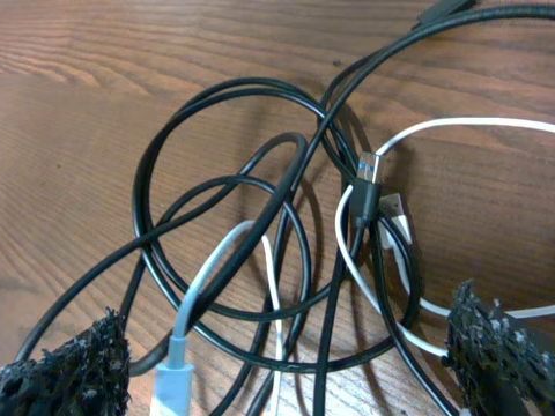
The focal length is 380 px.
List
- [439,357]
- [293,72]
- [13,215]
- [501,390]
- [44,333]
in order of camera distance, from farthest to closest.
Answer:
[13,215] → [44,333] → [293,72] → [439,357] → [501,390]

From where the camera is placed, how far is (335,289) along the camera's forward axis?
0.174m

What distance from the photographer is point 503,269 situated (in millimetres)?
160

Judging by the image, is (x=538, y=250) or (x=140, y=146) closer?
(x=538, y=250)

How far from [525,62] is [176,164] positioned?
0.217m

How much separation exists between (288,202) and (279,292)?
4.9cm

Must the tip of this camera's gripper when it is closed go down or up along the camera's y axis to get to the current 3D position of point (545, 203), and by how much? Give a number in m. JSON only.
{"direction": "up", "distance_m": 0.036}

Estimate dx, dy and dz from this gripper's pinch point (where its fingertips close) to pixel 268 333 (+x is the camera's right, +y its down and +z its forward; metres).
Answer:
(-0.003, 0.031, 0.102)

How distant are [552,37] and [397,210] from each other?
0.113 m

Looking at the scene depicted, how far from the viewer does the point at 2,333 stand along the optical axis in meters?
0.294

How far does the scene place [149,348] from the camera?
0.745 ft

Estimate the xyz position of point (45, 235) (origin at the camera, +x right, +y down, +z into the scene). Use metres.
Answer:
(-0.195, 0.023, 0.312)

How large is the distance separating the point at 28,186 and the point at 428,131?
0.349m

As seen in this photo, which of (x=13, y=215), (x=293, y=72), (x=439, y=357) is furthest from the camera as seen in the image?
(x=13, y=215)

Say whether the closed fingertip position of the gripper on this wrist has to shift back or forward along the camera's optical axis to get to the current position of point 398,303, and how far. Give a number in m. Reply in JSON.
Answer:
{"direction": "forward", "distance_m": 0.079}

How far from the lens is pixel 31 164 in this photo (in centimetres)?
35.9

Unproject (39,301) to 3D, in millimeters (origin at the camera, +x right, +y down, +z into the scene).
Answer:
(-184, 72, 286)

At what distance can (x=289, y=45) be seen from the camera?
10.20 inches

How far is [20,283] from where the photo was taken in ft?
0.999

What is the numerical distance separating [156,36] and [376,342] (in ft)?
1.029

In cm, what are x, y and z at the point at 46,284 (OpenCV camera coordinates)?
(-18.0, 6.0, 28.9)

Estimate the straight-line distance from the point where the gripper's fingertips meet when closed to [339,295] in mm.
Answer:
98

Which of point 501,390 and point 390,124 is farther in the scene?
point 390,124

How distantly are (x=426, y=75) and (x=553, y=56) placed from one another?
0.057 meters

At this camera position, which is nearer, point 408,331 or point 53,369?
point 53,369

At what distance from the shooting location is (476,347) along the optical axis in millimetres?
77

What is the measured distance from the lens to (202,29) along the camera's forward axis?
1.017ft
